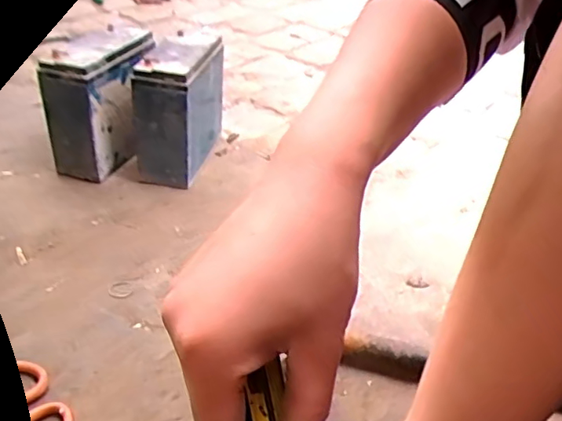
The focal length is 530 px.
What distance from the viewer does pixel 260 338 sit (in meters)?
0.206

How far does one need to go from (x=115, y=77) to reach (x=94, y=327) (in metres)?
0.380

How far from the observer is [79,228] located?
2.236ft

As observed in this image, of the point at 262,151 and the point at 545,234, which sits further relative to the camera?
the point at 262,151

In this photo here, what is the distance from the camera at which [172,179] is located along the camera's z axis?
769 mm

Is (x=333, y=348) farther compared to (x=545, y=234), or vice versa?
(x=545, y=234)

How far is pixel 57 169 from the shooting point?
78.3cm

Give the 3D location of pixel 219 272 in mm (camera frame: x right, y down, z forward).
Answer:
(-25, 25, 219)

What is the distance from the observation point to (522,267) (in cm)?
26.6

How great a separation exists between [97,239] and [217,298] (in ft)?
1.641

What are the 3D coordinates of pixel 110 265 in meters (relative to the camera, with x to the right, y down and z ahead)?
(-0.200, 0.065, 0.624)

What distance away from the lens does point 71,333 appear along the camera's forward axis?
52.9 centimetres

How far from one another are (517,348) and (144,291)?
1.365 ft

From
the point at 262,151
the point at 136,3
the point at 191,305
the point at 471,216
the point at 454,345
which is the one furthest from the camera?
the point at 136,3

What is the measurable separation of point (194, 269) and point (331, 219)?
0.211 ft

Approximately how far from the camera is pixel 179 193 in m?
0.760

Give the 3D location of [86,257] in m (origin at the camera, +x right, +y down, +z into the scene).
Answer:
(-0.231, 0.055, 0.634)

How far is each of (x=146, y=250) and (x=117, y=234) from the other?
5.7 cm

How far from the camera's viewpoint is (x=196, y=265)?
0.234m

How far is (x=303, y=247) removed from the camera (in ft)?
0.697

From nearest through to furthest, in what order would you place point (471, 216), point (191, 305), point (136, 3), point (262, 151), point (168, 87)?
point (191, 305), point (168, 87), point (471, 216), point (262, 151), point (136, 3)

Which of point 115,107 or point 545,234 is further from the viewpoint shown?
point 115,107

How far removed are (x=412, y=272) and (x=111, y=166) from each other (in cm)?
45.2
